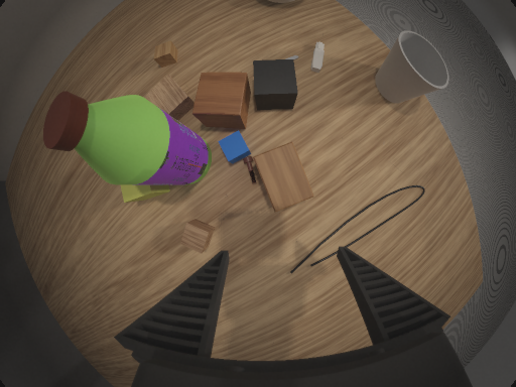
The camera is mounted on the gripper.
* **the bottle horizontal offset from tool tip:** Left 9 centimeters
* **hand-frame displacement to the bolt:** Left 3 centimeters, up 1 centimeter and forward 15 centimeters
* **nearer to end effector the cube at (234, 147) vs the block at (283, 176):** The block
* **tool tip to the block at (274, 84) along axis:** 14 centimeters
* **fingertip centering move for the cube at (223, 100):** Left 5 centimeters and up 8 centimeters
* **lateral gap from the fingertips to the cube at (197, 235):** Left 9 centimeters
